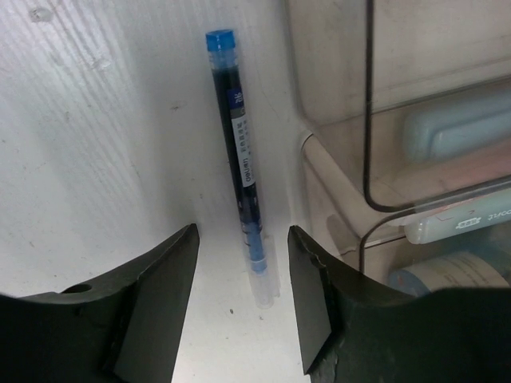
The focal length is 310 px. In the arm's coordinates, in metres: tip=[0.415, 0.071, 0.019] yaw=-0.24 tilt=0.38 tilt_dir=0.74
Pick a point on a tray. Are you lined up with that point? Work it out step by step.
Tray: pixel (334, 199)
Spot straight below the gripper: (242, 230)
Error right in the image ≈ 0.045 m
Error up in the image ≈ 0.013 m
Image right, in the arm's axes = (cos(yaw), sin(yaw)) = (cos(-0.24), sin(-0.24)) = (0.971, -0.238)
Image up, in the arm's axes = (-sin(yaw), cos(yaw)) = (0.238, 0.971)
Move = error right · image right + error up · image up = 0.045 · (0.971, -0.238) + 0.013 · (0.238, 0.971) = (0.047, 0.002) m
Goal = tip + move = (0.415, 0.071) + (0.047, 0.002) = (0.462, 0.073) m
Distance to move = √(0.047² + 0.002²) = 0.047 m
Lined up (within 0.02 m)? 0.047 ≥ 0.02, so no
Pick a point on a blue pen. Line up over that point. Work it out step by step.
Blue pen: pixel (242, 159)
Spot straight below the gripper: (242, 230)
Error right in the image ≈ -0.001 m
Error up in the image ≈ 0.040 m
Image right, in the arm's axes = (cos(yaw), sin(yaw)) = (cos(-0.24), sin(-0.24)) = (0.971, -0.238)
Image up, in the arm's axes = (-sin(yaw), cos(yaw)) = (0.238, 0.971)
Move = error right · image right + error up · image up = -0.001 · (0.971, -0.238) + 0.040 · (0.238, 0.971) = (0.009, 0.039) m
Goal = tip + move = (0.415, 0.071) + (0.009, 0.039) = (0.424, 0.110) m
Distance to move = √(0.009² + 0.039²) = 0.040 m
Lined up to begin with (within 0.02 m)? 0.040 ≥ 0.02, so no
